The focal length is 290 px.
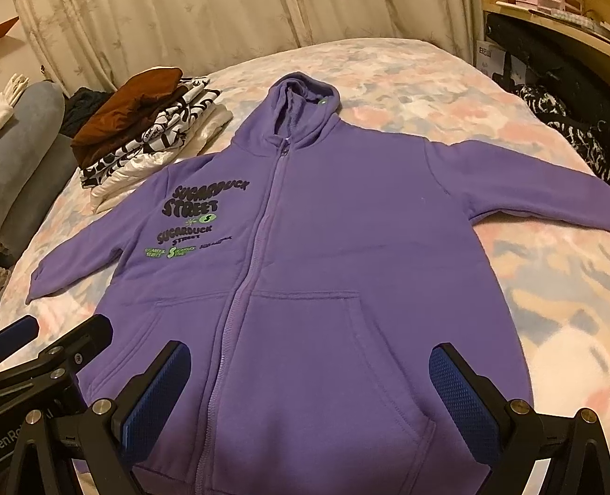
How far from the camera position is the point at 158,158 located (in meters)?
0.65

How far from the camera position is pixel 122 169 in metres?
0.66

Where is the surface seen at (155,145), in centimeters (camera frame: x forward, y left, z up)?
(64.5, 38.9, 27.3)

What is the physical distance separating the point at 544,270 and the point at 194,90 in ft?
3.00

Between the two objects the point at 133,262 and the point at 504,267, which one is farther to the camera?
the point at 133,262

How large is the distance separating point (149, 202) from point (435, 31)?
1.63 meters

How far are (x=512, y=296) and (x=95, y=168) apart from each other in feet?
3.29

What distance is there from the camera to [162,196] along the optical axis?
0.60 meters

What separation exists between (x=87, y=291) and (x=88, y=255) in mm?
103

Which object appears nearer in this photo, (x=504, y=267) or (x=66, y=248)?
(x=504, y=267)

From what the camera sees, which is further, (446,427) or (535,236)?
(535,236)

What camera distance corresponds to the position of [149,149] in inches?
25.48

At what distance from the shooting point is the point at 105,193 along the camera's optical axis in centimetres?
69.5

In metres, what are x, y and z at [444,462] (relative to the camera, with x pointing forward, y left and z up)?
(0.187, -0.132, -0.198)

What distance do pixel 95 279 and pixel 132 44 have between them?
1656mm

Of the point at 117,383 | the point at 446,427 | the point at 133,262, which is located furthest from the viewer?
the point at 133,262

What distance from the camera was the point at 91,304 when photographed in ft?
1.54

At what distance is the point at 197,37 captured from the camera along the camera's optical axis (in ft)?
4.22

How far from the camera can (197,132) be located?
2.394ft

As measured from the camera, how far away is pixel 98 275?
1.725ft

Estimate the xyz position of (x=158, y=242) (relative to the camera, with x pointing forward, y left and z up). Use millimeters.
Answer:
(506, 284, 11)

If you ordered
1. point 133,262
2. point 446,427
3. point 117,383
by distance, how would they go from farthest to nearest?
point 133,262 → point 117,383 → point 446,427

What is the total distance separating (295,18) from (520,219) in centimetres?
159.6
